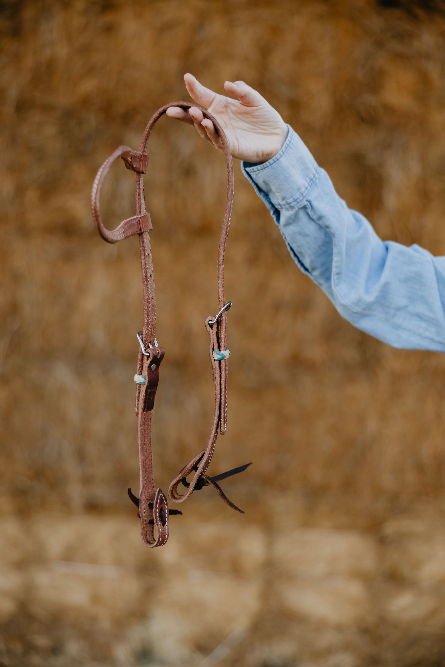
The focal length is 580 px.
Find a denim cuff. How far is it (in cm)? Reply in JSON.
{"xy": [284, 175], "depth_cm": 78.7}
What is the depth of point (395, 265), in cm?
86.9
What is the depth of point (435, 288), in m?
0.866
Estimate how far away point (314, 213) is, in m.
0.814
